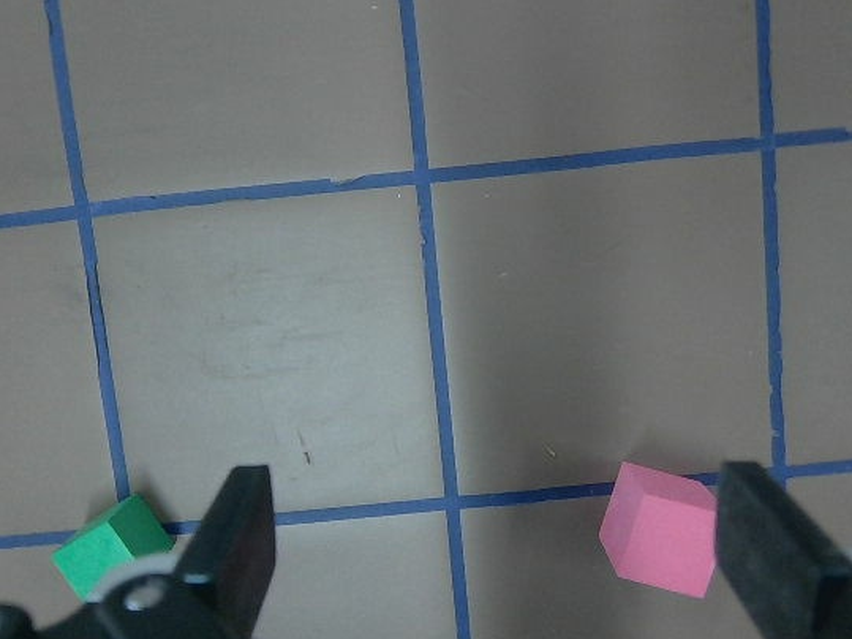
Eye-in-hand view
<question>To slide the pink cube at pixel <658, 525> horizontally in the image until it touches the green cube at pixel <124, 533>, which way does the pink cube at pixel <658, 525> move, left or right? Return JSON.</question>
<answer>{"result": "left"}</answer>
<question>Suppose something hits the pink cube at pixel <658, 525> on the side opposite the green cube at pixel <124, 533>. Does the pink cube at pixel <658, 525> move right or left in the image? Return JSON.</question>
<answer>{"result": "left"}</answer>
